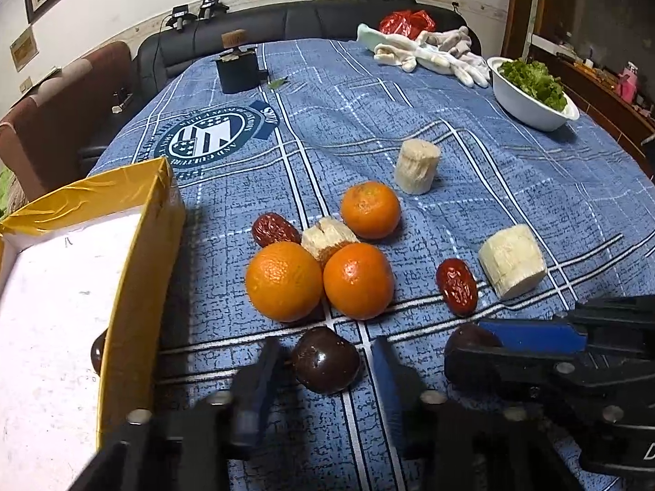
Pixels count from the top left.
Can you estimate how wide the dark plum near (325, 360) actually is? Round it.
Answer: 3 centimetres
which of the dark plum near (325, 360) and the small black holder near (237, 71) does the camera see from farther away
Answer: The small black holder
Tell me the distance between the camera and the yellow box near (129, 264). Round it.
Answer: 10 centimetres
